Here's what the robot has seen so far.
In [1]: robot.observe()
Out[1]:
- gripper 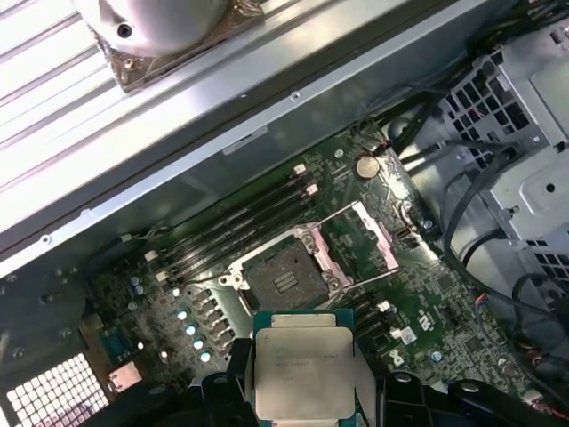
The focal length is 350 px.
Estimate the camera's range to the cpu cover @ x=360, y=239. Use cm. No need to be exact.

About 31 centimeters

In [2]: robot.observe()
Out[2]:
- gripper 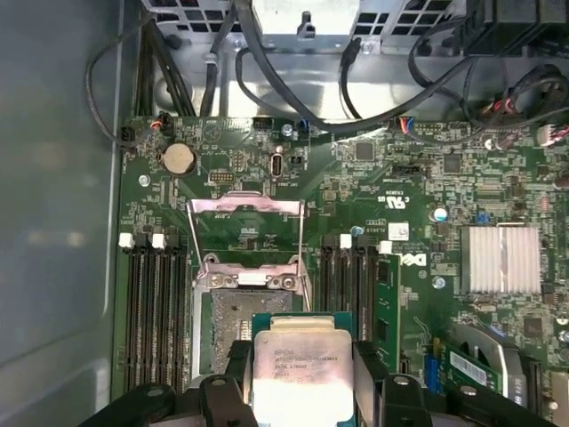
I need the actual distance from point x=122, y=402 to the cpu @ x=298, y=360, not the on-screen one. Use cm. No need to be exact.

About 8 centimeters

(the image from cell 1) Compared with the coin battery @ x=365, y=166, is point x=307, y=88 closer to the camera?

Yes

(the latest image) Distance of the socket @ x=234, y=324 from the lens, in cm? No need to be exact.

About 22 centimeters

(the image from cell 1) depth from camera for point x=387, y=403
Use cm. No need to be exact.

About 10 centimeters

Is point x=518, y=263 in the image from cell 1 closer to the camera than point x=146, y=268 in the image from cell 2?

No

